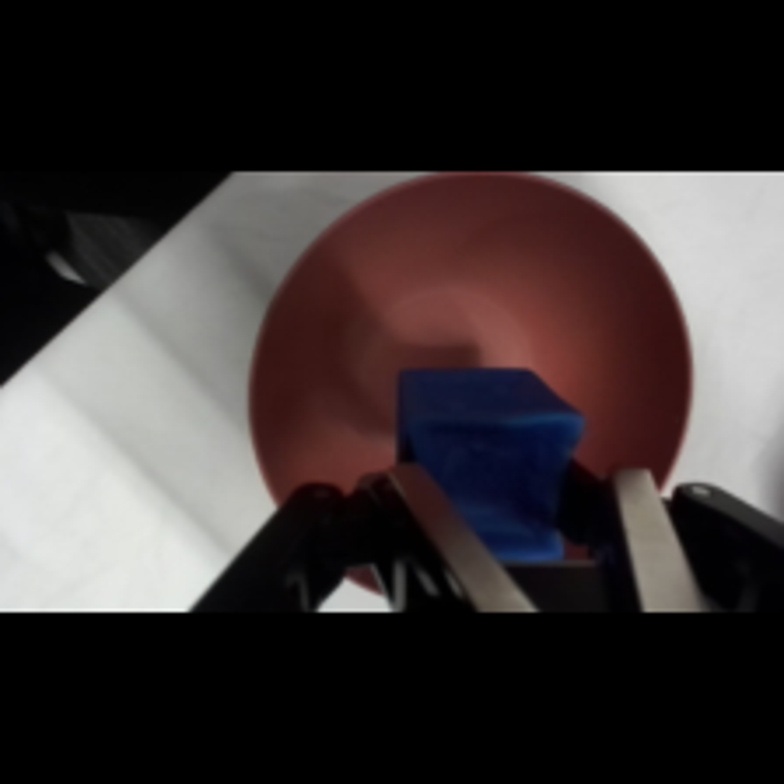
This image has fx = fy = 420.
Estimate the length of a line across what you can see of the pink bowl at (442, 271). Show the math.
Actual size: about 16.0 cm
Opposite edges: (259, 342), (683, 322)
Size in pixels = sqrt((683 - 259)^2 + (342 - 322)^2) = 424 px
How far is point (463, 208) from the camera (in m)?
0.165
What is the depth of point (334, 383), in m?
0.207
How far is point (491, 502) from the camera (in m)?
0.127
